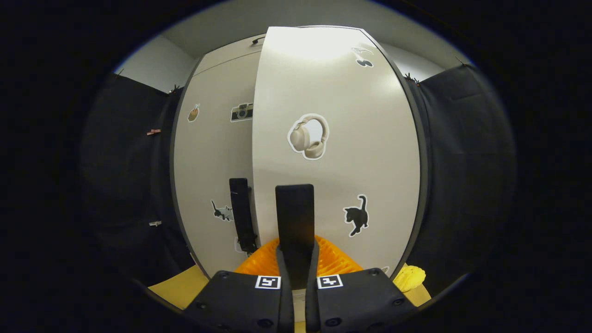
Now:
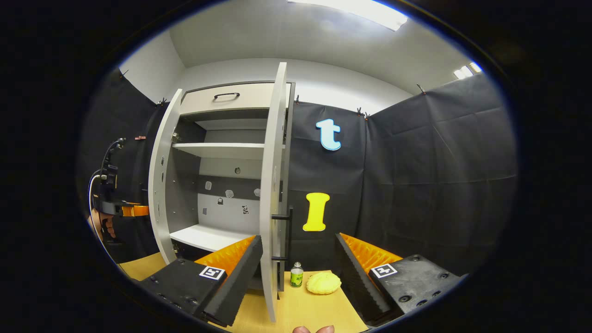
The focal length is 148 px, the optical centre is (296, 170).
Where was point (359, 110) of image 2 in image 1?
[408, 75]
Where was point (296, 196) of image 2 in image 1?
hidden
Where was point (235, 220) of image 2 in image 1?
hidden
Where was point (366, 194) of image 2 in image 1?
[436, 166]
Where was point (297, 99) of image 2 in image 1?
hidden
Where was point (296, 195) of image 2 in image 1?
hidden
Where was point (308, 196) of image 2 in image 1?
hidden
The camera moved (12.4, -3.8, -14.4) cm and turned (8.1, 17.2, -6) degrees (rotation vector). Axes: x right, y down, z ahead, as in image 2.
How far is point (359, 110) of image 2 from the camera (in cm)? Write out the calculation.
In image 1: (408, 75)
Lens distortion: too large to triangulate
Estimated depth ≈ 102.6 cm
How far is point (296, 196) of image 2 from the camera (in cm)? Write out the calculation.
In image 1: hidden, so can't triangulate
Estimated depth ≈ 87.9 cm
